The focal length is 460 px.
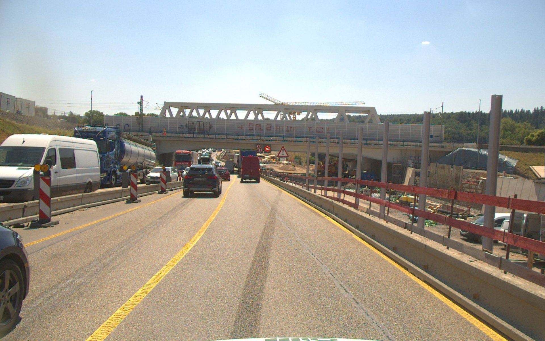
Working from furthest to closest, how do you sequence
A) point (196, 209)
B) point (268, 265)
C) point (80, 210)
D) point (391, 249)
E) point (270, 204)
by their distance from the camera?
point (270, 204)
point (196, 209)
point (80, 210)
point (391, 249)
point (268, 265)

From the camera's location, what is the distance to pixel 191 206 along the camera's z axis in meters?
18.0

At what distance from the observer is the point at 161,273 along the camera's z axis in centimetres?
658

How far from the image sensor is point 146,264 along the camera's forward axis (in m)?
7.24

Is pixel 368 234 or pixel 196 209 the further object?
pixel 196 209

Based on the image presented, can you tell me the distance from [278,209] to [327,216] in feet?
9.29

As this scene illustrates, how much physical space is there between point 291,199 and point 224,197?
3.48 m

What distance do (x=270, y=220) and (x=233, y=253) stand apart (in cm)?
519

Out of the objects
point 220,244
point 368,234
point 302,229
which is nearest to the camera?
point 220,244

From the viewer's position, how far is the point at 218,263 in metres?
7.37

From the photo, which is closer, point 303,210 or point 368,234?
point 368,234

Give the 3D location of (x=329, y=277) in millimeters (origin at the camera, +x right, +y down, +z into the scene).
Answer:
(743, 1486, 6542)

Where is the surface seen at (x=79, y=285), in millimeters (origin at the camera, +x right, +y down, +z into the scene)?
(-2539, 1444, 5905)

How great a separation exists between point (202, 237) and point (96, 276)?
363 cm

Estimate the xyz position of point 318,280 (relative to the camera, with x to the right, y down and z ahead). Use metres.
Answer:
(0.57, 1.47, 6.24)

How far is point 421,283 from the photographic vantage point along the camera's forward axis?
6.20m

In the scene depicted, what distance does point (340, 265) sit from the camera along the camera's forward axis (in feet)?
24.0

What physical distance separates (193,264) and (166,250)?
4.48 ft

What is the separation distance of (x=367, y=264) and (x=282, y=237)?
123 inches

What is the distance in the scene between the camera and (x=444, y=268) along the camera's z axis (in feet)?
19.7

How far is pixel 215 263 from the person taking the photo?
24.1 ft

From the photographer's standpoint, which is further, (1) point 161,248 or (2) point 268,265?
(1) point 161,248

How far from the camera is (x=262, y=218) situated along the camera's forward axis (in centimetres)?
1398
